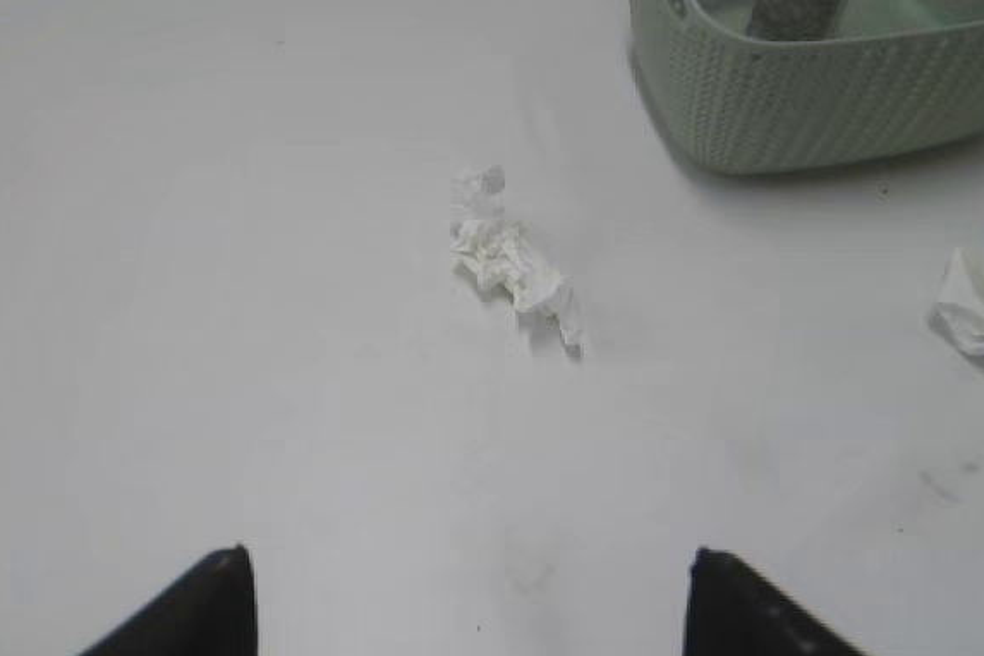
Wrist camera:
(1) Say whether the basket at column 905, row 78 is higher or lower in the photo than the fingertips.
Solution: Higher.
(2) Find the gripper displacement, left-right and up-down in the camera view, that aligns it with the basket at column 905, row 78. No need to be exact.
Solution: 191 mm right / 68 mm up.
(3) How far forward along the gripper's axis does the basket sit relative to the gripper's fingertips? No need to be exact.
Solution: 290 mm.
